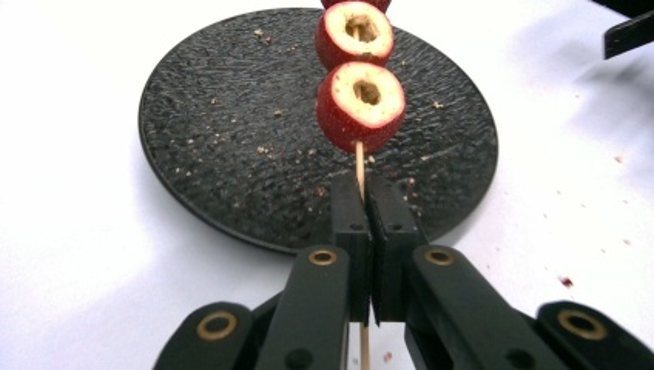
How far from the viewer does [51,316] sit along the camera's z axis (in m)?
0.138

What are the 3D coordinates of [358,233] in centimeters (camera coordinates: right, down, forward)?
(0.7, 1.1, 7.8)

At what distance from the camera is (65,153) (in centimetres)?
18.5

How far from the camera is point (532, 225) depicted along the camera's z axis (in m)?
0.196

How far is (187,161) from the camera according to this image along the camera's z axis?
16.8 cm

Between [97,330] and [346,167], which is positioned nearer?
[97,330]

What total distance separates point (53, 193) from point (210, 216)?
0.093 metres

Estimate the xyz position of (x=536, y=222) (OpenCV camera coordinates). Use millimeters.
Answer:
(124, 22, 197)

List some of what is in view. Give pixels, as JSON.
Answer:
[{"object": "thin wooden skewer", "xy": [358, 164]}]

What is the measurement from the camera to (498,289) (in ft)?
0.560

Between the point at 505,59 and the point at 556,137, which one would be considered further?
the point at 505,59

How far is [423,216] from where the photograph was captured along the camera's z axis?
0.168 meters

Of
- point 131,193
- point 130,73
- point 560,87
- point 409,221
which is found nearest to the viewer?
point 409,221

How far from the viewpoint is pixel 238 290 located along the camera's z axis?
0.153 m

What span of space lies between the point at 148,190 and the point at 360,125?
135 millimetres

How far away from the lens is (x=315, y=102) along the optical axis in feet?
0.720

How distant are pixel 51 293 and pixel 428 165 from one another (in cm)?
19.4

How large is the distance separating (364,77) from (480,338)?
0.073 meters
